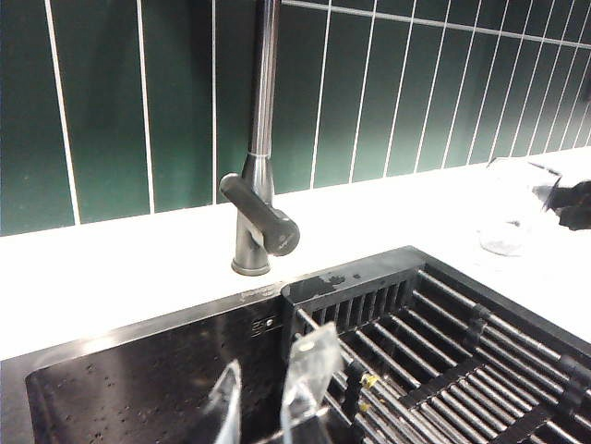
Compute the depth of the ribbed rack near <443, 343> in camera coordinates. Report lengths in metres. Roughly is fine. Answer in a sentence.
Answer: Seen from the camera, the ribbed rack near <443, 343> lies at a depth of 0.52 metres.
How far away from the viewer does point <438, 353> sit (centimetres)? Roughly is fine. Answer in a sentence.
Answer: The camera sees point <438, 353> at a depth of 50 centimetres.
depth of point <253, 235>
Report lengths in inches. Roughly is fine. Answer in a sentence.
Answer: The z-distance from the camera to point <253, 235> is 18 inches.
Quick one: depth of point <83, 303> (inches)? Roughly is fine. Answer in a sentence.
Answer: The depth of point <83, 303> is 16 inches.
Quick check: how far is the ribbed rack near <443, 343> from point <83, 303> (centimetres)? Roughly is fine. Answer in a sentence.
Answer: The segment joining the ribbed rack near <443, 343> and point <83, 303> has a length of 41 centimetres.
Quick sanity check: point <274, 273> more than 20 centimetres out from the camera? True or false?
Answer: true
